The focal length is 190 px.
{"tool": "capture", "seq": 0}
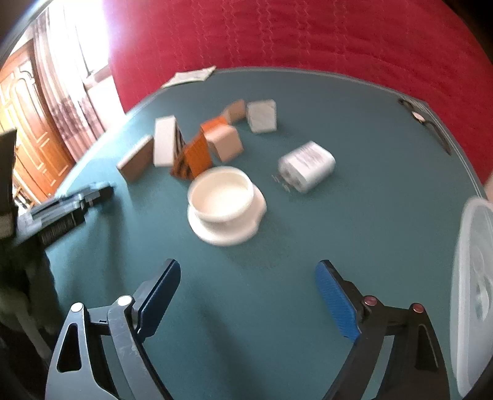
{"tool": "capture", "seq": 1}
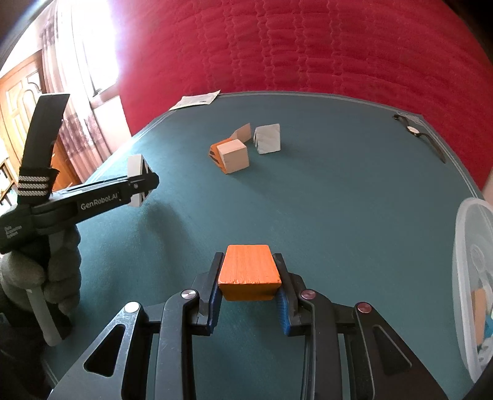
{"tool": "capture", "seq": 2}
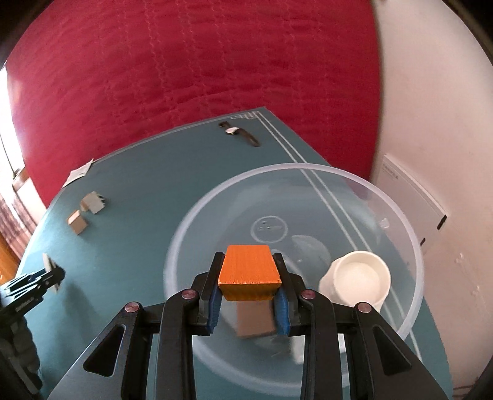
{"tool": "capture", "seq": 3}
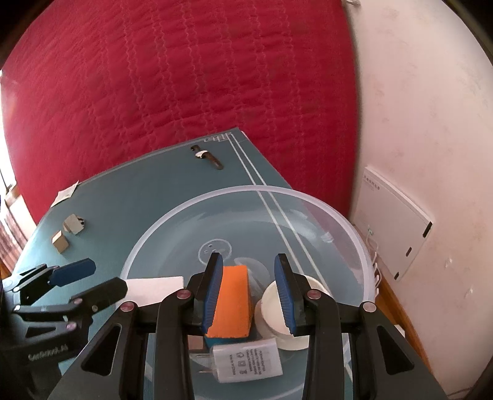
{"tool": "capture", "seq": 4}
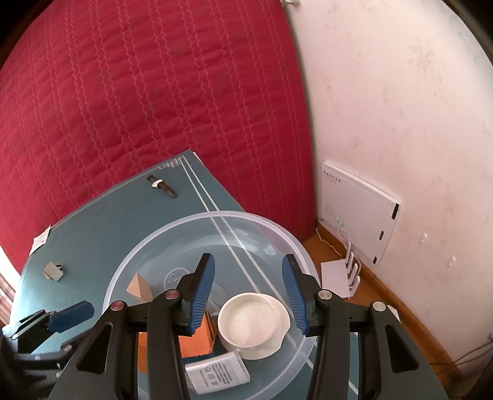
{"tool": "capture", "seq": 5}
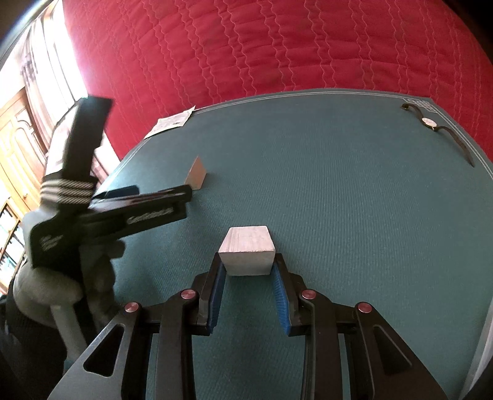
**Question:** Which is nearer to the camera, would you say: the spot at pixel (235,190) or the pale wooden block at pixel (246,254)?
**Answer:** pale wooden block at pixel (246,254)

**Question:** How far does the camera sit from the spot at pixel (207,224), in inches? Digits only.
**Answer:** 6.8

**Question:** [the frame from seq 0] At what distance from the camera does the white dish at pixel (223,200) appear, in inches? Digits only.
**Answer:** 5.9

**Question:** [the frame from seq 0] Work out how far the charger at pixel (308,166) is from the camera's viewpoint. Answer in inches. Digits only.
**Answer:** 5.9

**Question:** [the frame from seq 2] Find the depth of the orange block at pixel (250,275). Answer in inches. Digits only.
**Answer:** 3.5

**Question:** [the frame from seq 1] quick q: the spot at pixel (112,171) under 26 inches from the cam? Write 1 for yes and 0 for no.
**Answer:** 1

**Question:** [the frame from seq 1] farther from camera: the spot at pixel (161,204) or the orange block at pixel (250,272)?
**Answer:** spot at pixel (161,204)

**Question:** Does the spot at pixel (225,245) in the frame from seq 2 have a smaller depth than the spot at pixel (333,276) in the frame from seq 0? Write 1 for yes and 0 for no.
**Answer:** 0

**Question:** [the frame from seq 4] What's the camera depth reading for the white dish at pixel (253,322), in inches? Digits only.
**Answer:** 5.4

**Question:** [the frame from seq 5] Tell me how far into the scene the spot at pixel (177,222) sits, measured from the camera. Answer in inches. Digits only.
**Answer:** 7.4

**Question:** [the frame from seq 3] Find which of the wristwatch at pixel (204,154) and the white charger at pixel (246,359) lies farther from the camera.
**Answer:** wristwatch

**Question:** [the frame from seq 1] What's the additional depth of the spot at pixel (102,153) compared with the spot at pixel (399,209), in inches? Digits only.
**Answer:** 52.4

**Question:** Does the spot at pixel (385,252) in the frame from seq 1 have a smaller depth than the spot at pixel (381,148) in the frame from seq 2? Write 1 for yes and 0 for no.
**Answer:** 1

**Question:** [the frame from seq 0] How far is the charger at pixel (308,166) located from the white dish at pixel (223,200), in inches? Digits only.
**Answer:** 2.9

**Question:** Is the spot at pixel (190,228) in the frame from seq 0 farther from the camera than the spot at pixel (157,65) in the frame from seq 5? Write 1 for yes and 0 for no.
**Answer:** 0

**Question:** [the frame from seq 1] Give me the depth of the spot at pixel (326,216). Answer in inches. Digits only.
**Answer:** 6.5

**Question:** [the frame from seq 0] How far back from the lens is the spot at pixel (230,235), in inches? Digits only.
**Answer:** 5.6

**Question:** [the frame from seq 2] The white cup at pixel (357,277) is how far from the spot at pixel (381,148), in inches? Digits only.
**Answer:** 32.0

